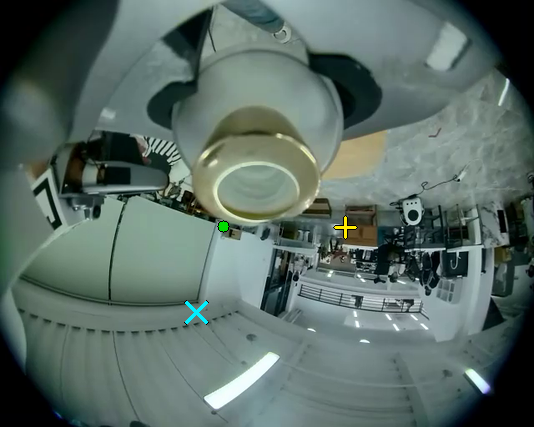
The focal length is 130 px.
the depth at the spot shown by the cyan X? 1.81m
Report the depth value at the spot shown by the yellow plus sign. 1.93m
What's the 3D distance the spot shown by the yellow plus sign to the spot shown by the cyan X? 3.08m
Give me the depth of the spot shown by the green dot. 2.35m
